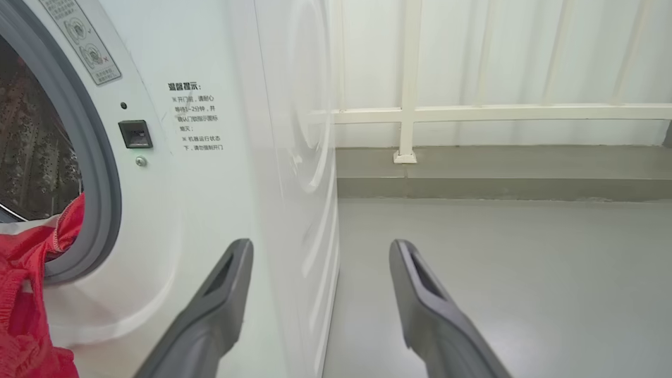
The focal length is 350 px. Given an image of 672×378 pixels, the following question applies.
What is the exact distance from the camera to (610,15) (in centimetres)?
91.3

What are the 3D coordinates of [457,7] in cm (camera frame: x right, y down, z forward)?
(32.5, -48.6, 93.7)

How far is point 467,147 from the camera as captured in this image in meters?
1.163

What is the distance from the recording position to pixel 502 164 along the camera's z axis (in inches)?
41.67

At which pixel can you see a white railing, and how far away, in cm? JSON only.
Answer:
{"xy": [529, 113], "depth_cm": 99.4}

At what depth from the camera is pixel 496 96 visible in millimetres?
1041

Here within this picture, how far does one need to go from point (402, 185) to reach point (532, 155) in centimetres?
42.1

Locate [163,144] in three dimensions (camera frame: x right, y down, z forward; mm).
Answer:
(-129, -34, 247)

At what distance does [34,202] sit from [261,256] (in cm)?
50.7

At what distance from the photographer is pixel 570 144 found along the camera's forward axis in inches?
44.39

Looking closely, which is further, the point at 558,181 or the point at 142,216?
the point at 558,181

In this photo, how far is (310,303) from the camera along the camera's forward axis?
0.424 metres

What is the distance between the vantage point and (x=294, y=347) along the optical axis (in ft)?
1.140

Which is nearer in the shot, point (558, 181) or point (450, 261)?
point (450, 261)

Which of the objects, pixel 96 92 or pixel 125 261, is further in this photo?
pixel 125 261

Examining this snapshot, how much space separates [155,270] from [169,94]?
18.0 centimetres

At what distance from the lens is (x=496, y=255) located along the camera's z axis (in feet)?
2.652

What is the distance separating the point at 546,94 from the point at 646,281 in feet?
1.765
